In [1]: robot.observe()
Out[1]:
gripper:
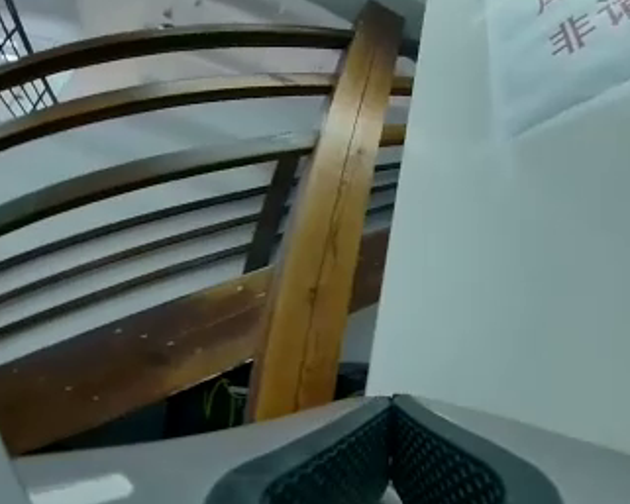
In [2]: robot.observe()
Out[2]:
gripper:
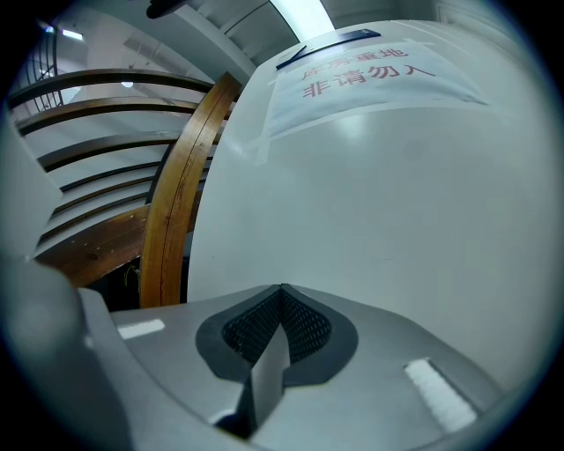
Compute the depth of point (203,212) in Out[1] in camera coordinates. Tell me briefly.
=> Point (203,212) in Out[1] sits about 78.8 inches away.
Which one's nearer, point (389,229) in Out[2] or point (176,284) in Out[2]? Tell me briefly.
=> Should be point (389,229) in Out[2].
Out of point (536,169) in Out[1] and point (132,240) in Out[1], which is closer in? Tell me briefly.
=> That's point (536,169) in Out[1].
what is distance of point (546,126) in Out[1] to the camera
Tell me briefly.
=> 6.3 inches, roughly.
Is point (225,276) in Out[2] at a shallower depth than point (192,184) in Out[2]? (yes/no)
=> yes
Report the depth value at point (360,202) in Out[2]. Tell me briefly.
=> Point (360,202) in Out[2] sits about 3.4 inches away.
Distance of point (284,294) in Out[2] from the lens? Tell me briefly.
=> Around 3.9 inches.
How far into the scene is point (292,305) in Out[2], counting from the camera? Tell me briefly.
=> The camera is 3.5 inches from point (292,305) in Out[2].
